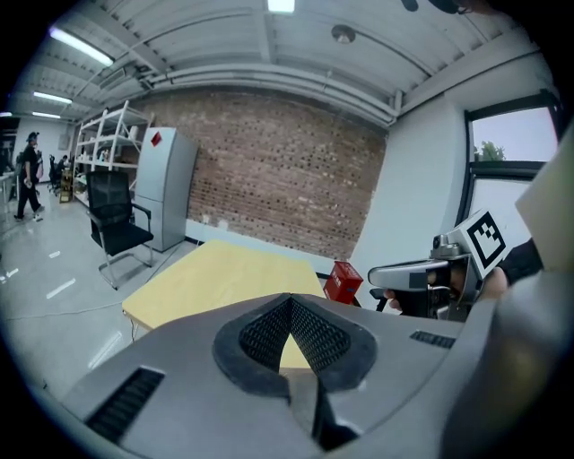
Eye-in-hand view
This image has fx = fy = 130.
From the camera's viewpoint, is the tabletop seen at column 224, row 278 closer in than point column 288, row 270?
yep
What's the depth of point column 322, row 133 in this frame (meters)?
~1.529 m
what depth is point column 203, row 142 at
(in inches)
~59.1 in
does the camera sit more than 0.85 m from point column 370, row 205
yep
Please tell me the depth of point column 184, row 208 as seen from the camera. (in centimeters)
~162.1 cm
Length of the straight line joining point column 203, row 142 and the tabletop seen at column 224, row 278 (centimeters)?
~198.3 cm
